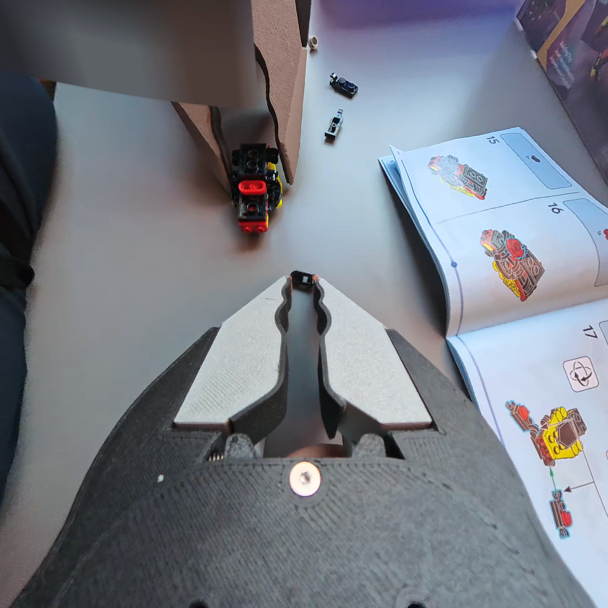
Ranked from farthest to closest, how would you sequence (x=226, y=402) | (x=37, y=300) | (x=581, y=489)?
1. (x=37, y=300)
2. (x=581, y=489)
3. (x=226, y=402)

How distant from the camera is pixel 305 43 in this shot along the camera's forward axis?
12.8 centimetres

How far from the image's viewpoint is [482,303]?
0.14 metres

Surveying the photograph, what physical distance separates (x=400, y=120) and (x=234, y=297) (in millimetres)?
172

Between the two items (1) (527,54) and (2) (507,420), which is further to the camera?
(1) (527,54)

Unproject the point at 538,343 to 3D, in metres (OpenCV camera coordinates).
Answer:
(0.129, 0.022, 0.140)

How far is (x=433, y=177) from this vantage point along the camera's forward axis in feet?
0.53

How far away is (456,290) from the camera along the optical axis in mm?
133

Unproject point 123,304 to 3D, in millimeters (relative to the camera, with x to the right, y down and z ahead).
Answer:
(-110, 0, 155)

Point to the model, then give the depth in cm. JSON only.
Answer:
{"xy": [255, 189], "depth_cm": 14.8}

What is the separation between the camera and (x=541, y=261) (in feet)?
0.44

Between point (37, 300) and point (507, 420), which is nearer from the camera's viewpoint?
point (507, 420)

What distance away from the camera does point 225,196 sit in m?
0.17

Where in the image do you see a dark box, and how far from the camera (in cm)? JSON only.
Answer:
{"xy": [572, 52], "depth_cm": 17.0}

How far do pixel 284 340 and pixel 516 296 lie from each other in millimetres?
130

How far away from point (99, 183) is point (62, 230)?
4.0 cm

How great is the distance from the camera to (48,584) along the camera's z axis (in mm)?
40

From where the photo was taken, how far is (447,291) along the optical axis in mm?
135

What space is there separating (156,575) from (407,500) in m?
0.04
